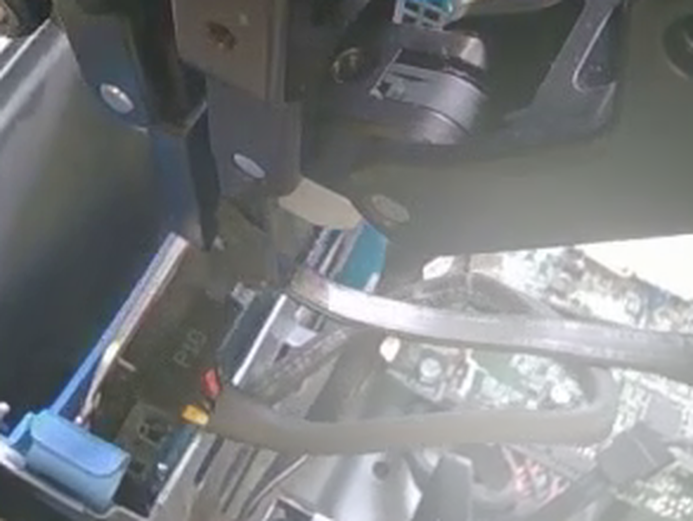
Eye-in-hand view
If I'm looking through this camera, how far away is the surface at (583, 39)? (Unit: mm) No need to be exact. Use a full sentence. The surface at (583, 39) is at a depth of 94 millimeters.
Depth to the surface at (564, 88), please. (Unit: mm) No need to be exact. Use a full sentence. The surface at (564, 88) has a depth from the camera of 94 millimeters.
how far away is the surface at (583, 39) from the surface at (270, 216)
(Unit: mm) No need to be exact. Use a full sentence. As the crow flies, the surface at (270, 216) to the surface at (583, 39) is 57 millimeters.
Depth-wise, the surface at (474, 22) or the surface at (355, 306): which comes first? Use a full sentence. Out of the surface at (474, 22) and the surface at (355, 306), closest to the camera is the surface at (474, 22).
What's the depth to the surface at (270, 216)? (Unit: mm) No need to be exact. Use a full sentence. The surface at (270, 216) sits 136 millimeters from the camera.
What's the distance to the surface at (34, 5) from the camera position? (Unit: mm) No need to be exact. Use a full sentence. The estimated depth of the surface at (34, 5) from the camera is 108 millimeters.
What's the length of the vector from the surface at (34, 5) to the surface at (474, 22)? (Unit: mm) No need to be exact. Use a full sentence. Measured in 3D, the distance from the surface at (34, 5) to the surface at (474, 22) is 52 millimeters.
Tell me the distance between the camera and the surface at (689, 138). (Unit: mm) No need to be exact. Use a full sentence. The surface at (689, 138) appears at a camera distance of 79 millimeters.
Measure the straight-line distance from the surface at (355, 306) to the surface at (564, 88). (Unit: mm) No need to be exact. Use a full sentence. The estimated distance from the surface at (564, 88) to the surface at (355, 306) is 66 millimeters.
